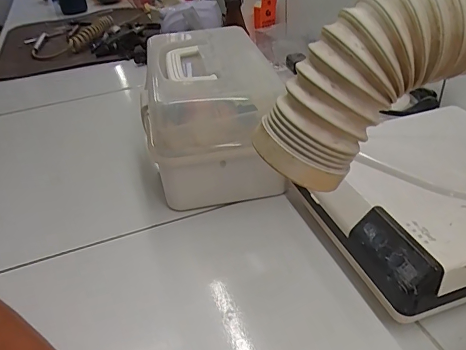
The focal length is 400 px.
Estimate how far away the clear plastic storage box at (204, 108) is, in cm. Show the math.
Opposite edges: (211, 29), (211, 206)
Actual size ≈ 21.7 cm
Apparent size = 206 - 29 = 177 px
Distance from the camera = focal length · actual size / apparent size = 400 · 21.7 / 177 = 49.0 cm
